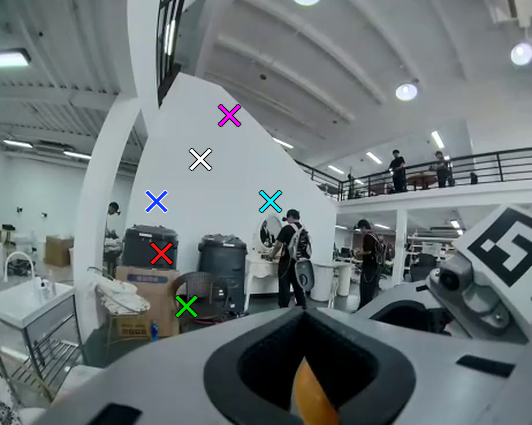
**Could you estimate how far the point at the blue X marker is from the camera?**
2.24 m

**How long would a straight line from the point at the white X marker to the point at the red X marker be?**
1.48 m

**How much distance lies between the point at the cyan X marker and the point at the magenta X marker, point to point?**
1.63 m

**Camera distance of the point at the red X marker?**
1.62 m

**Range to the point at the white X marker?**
2.53 m

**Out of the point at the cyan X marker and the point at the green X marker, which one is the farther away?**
the point at the cyan X marker

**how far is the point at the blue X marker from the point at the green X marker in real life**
1.47 m

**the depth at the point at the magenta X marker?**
2.79 m

